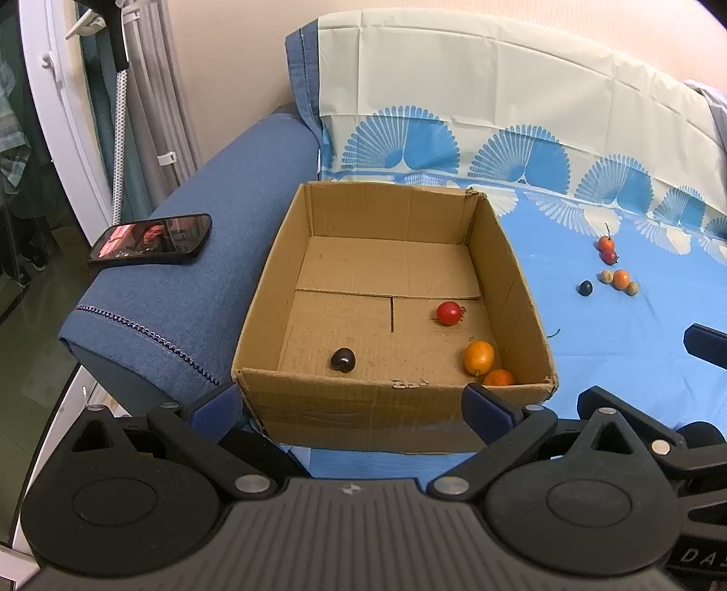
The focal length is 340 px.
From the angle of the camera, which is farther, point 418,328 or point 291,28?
point 291,28

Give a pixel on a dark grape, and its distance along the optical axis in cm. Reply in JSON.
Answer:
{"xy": [343, 359], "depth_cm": 36.2}

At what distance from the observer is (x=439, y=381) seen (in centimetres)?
36.2

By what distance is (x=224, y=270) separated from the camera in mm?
350

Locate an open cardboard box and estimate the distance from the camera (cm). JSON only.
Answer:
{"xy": [273, 291], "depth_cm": 36.4}

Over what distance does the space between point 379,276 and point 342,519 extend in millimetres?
443

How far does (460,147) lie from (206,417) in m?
0.75

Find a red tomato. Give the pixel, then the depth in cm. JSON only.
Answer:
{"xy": [449, 313], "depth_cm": 40.6}

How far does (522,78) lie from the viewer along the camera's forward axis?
55.5 cm

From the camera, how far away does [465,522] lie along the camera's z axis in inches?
1.89

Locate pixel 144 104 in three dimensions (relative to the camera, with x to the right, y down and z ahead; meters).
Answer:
(-0.498, -0.473, 0.583)

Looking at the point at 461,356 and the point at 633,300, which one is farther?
the point at 633,300

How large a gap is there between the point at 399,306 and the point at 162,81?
0.91 metres

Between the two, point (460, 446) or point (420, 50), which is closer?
point (460, 446)

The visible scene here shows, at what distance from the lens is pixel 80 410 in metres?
0.76

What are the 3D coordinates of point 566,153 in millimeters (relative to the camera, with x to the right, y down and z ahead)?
(507, -358, 631)

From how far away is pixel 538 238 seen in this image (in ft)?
1.92

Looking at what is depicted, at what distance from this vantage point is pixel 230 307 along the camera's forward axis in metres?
0.35

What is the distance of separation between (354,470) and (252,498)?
30.8cm

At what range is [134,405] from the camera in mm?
303

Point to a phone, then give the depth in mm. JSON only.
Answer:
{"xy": [152, 239], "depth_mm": 326}

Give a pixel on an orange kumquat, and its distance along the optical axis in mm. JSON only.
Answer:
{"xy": [478, 357], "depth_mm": 347}
